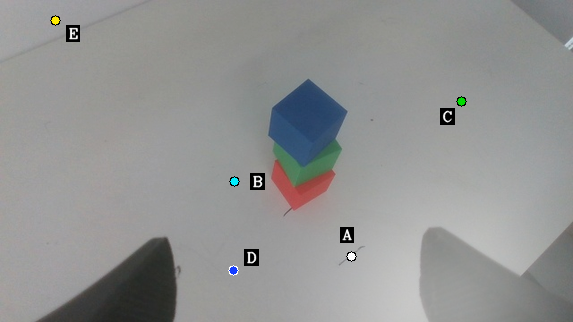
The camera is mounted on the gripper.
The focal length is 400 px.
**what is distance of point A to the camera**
46.0 cm

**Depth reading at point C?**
58.4 cm

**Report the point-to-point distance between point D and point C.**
39.7 cm

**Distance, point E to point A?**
48.6 cm

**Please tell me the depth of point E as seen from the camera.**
53.6 cm

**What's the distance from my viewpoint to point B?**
49.1 cm

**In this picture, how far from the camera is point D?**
44.0 cm

